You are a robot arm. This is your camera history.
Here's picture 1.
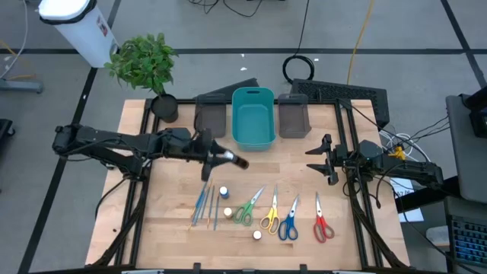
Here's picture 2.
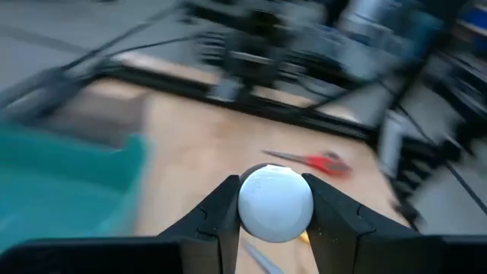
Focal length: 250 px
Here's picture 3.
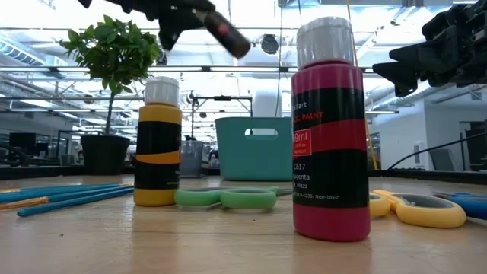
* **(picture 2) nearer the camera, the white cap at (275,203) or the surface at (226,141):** The white cap at (275,203).
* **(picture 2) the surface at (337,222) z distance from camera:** 7 cm.
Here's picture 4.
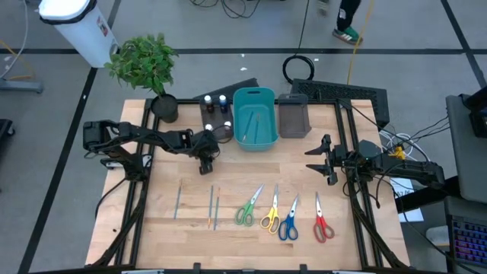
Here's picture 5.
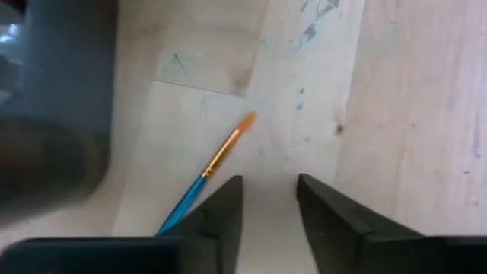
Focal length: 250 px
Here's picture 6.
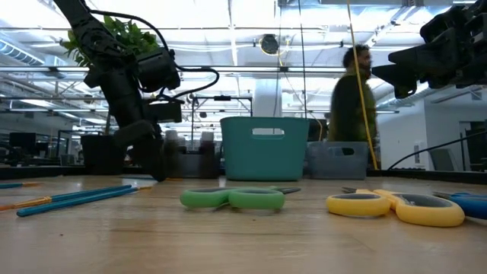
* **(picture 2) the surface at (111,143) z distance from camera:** 35 cm.
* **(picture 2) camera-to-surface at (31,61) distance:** 206 cm.
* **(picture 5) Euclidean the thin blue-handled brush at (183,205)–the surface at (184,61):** 6 cm.
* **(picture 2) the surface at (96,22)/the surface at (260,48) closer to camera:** The surface at (260,48).
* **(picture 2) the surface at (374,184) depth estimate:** 54 cm.
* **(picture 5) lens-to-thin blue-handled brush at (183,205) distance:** 10 cm.
